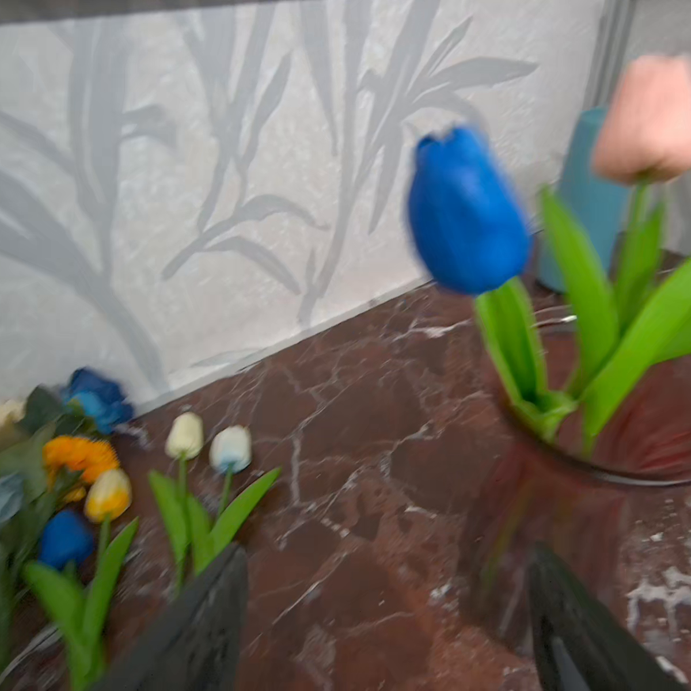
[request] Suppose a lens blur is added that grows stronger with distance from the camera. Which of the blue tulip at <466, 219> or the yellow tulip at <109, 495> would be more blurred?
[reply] The yellow tulip.
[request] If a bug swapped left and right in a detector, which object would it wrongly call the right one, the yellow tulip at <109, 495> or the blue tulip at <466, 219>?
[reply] The yellow tulip.
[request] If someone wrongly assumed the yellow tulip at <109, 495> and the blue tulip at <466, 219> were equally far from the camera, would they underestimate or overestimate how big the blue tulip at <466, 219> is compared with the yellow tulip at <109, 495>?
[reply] Overestimate.
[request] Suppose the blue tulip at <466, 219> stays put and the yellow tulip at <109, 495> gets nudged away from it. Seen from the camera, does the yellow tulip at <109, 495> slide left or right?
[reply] Left.
